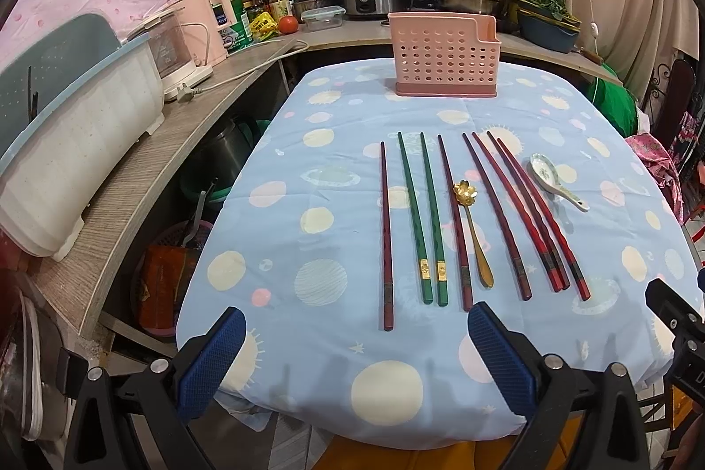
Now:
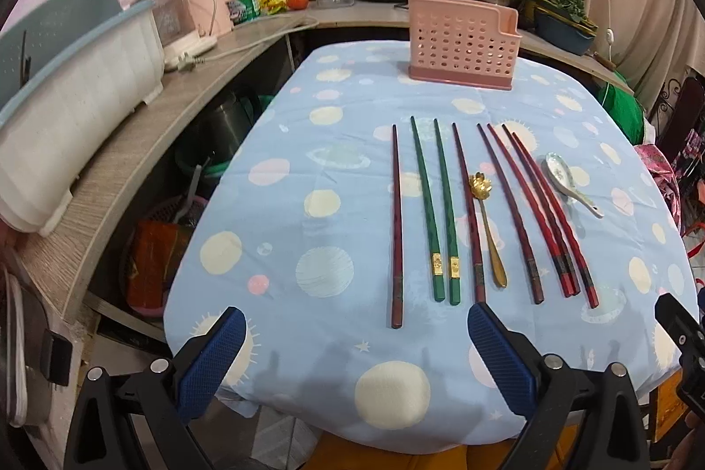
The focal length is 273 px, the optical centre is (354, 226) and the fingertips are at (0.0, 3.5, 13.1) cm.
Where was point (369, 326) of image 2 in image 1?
[363, 329]
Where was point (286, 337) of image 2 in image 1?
[288, 343]
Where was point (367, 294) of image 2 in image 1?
[360, 300]
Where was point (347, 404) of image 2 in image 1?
[345, 403]
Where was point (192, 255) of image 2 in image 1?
[199, 274]
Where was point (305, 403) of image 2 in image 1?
[305, 403]
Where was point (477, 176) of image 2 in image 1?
[462, 183]
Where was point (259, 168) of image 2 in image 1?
[258, 191]
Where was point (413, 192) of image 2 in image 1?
[401, 204]
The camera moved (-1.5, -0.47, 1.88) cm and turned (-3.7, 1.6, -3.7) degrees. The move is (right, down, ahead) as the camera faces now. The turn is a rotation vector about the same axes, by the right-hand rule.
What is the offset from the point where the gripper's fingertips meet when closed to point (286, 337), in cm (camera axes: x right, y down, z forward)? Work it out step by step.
Match in image 1: (288, 343)
Lens distortion: too large to triangulate
Estimated depth ≈ 18.8 cm
Right of the camera ≈ -5.1 cm
Down from the camera ≈ 8.3 cm
Offset = (right, down, depth) − fingertips = (-5.1, 8.3, 18.8) − (0.0, 3.5, 13.1) = (-5.1, 4.8, 5.7) cm
Between the fingers? no
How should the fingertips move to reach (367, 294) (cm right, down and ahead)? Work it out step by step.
Match in image 1: (360, 300)
Lens distortion: small
Without the rotation = (360, 300) rotated by (3.7, -1.6, 3.7) degrees = (348, 281)
Parallax in x = 348 − 367 = -19 px
Pixels from centre = 348 − 354 = -6 px
Depth = (focal length × move right − pixels from centre × move ahead) / parallax = (273 × (-1.5) − (-6) × 1.88) / (-19) = (-409.5 − (-11.28)) / (-19) = -398.22 / (-19) = 21.0 cm
Right of the camera ≈ 1.0 cm
Down from the camera ≈ 5.4 cm
Offset = (right, down, depth) − fingertips = (1.0, 5.4, 21.0) − (0.0, 3.5, 13.1) = (1.0, 1.9, 7.9) cm
Between the fingers? no
